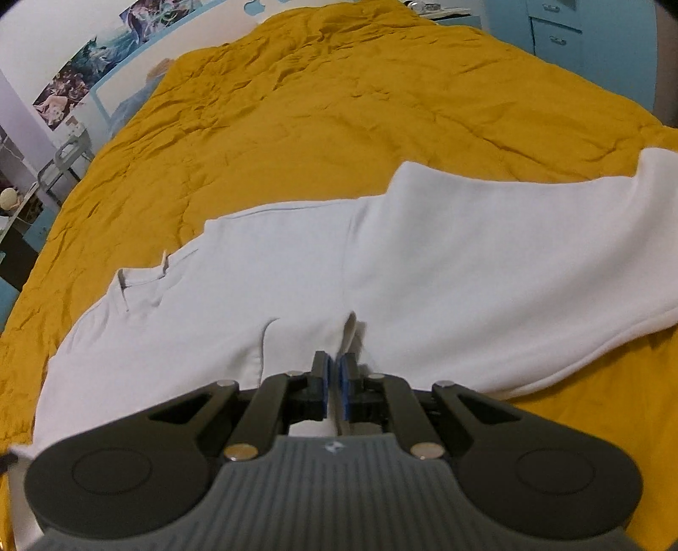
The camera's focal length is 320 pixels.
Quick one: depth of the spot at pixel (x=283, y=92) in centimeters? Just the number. 62.1
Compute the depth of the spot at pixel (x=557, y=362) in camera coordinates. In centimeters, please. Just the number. 12.2
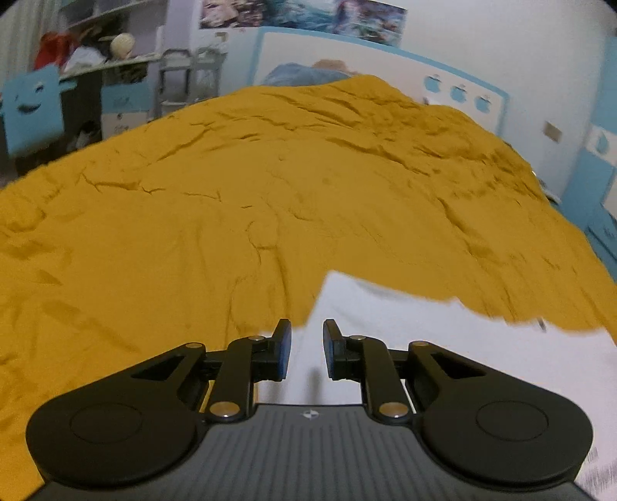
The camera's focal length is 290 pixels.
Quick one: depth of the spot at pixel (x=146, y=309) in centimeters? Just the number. 20.9
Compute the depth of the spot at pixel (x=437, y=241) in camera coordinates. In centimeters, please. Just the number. 40.5
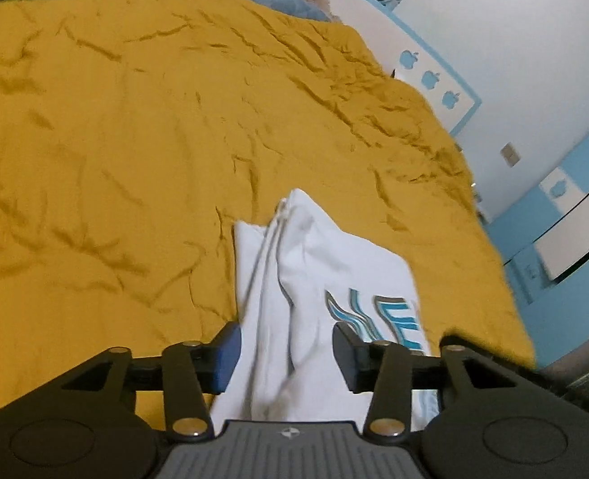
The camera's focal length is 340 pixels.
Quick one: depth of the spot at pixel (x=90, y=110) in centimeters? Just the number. 28.6
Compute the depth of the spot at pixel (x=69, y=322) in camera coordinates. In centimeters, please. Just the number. 16.6
